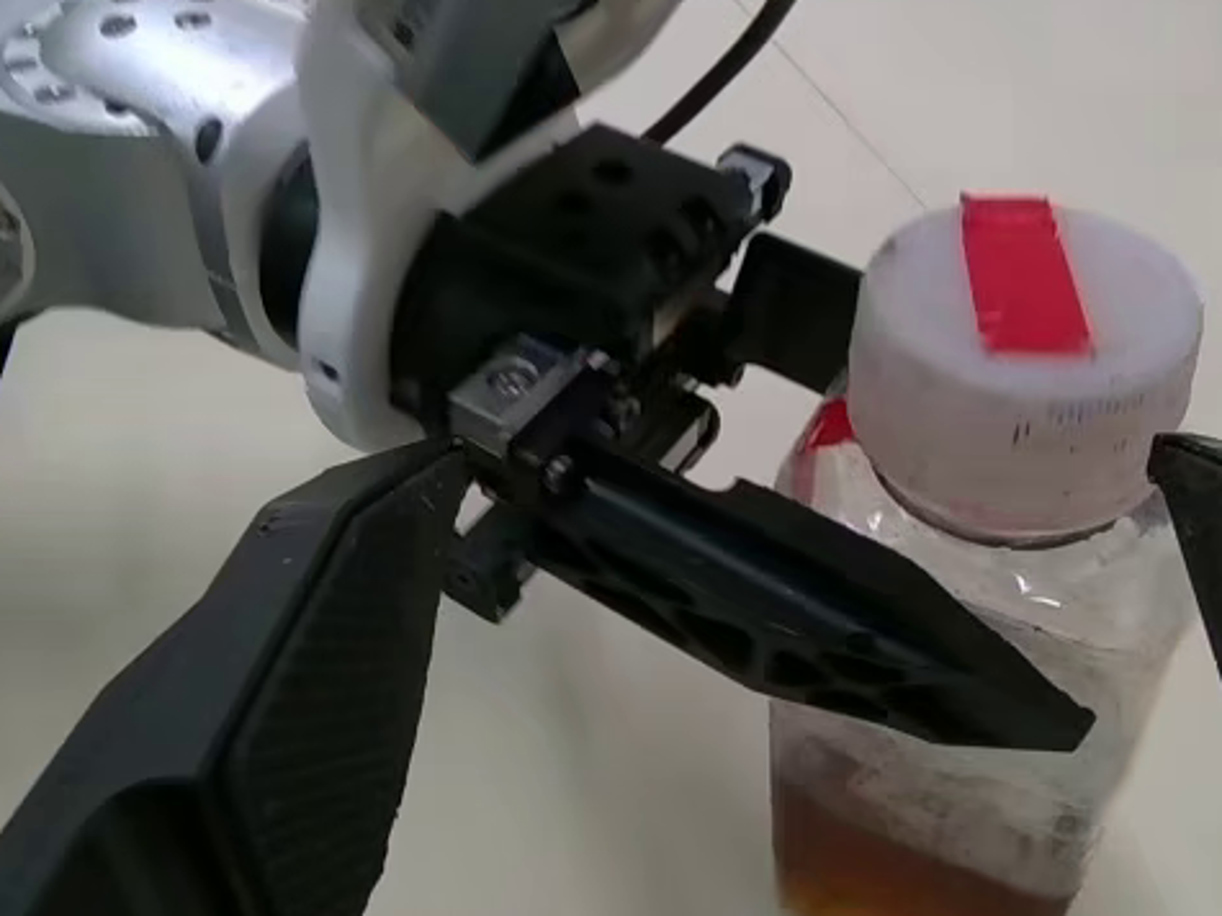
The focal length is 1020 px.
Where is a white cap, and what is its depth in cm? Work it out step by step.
Pixel: (999, 443)
Edges: (850, 373), (1192, 373)
Size in pixels = 1192 - 850 = 342 px
Actual size ~ 3.8 cm
Distance = focal length * actual size / size in pixels = 1020 * 3.8 / 342 = 11.3 cm
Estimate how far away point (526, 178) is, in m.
0.16
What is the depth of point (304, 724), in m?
0.07
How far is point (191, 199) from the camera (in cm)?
17.1
